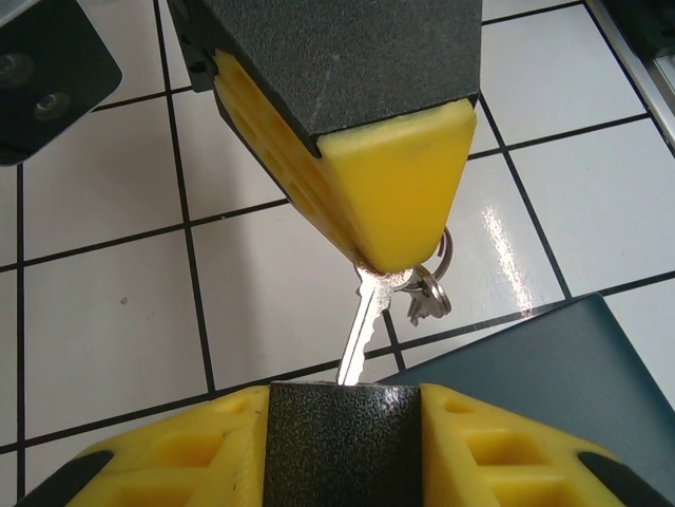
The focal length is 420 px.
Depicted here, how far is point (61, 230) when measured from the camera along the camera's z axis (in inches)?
9.83

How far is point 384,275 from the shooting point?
3.98 inches

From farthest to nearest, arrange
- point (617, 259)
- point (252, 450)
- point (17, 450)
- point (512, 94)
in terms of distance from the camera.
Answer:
point (512, 94) → point (617, 259) → point (17, 450) → point (252, 450)

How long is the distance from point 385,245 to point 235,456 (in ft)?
0.17

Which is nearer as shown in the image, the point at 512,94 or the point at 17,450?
the point at 17,450

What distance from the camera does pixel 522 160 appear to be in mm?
257

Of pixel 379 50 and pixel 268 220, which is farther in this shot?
pixel 268 220

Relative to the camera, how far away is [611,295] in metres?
0.23

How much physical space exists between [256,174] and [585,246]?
19.9 cm

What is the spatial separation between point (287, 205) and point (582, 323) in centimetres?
17.6

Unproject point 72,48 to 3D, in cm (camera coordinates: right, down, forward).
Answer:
(-6.3, -5.0, 9.9)

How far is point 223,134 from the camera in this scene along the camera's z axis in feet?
0.88

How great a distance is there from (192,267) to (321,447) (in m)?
0.18

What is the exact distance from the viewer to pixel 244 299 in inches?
9.20

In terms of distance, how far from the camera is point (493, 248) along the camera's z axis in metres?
0.24

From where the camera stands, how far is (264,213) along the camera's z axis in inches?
9.84

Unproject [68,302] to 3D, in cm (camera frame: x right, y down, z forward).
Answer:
(-15.2, 2.7, 23.6)

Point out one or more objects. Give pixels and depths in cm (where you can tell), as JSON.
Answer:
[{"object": "small dark padlock", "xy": [343, 455], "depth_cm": 8.1}, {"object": "key", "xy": [360, 329], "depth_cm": 9.9}, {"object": "ring", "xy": [448, 250]}]
